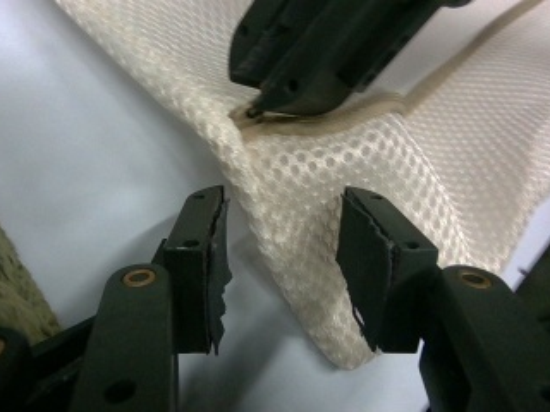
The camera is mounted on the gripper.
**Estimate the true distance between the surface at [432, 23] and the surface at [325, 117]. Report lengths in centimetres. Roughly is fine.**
14

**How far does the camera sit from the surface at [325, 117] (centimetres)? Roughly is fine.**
11

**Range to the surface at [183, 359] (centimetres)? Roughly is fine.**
10

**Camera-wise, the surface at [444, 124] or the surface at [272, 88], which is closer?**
surface at [272, 88]

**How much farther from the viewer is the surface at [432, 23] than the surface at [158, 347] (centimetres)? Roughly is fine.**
16

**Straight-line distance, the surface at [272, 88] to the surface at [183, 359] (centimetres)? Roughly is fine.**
8

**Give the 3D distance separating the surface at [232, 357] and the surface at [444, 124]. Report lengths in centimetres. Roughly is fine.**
13

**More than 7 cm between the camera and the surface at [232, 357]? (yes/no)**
Yes

